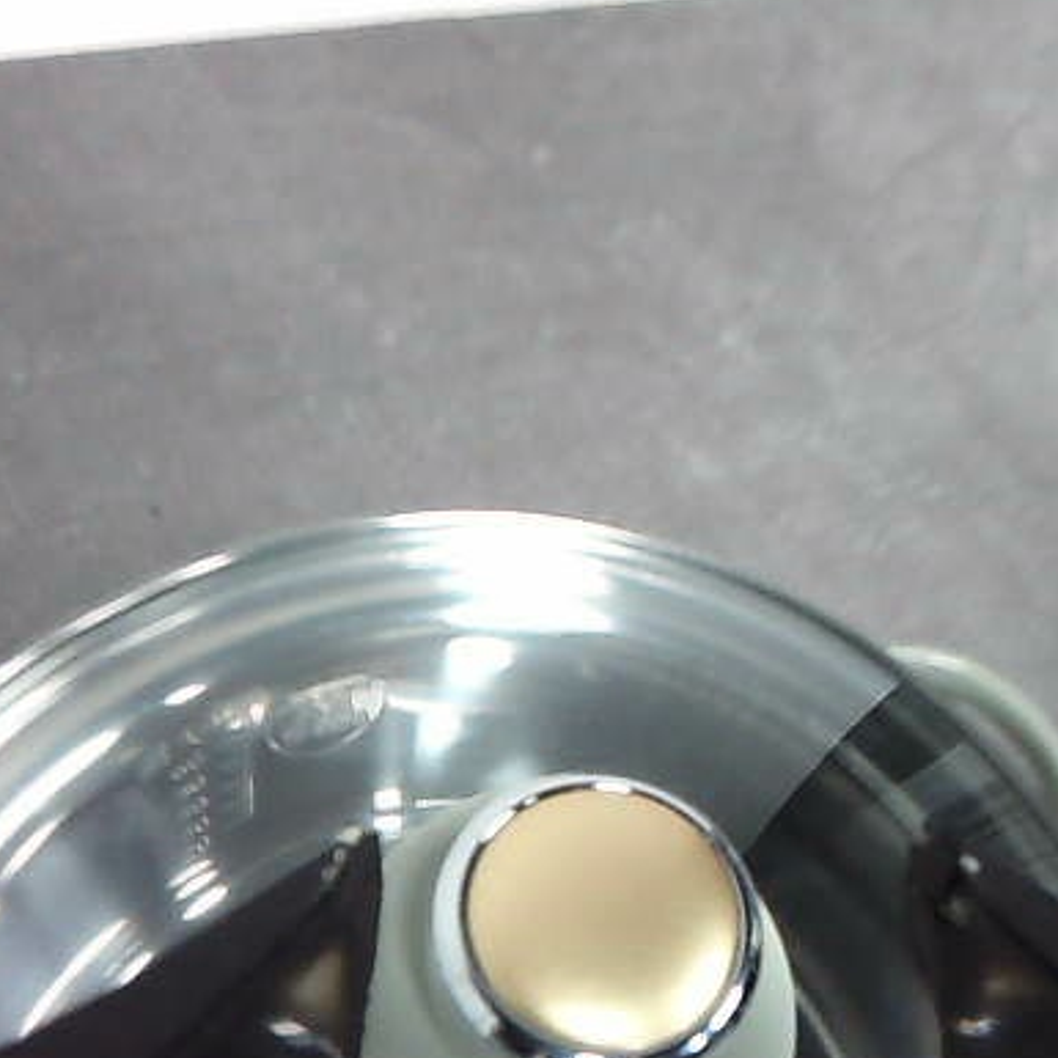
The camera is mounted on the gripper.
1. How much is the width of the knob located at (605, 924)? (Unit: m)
about 0.040 m
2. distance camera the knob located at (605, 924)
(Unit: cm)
about 16.7 cm
